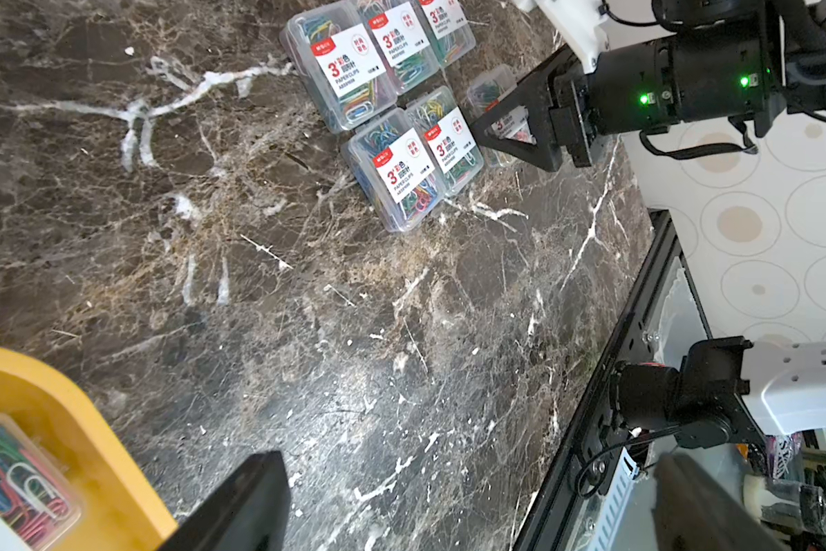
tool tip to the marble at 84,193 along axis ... 0.13 meters
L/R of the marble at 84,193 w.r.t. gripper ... Left
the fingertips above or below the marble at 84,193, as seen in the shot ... Below
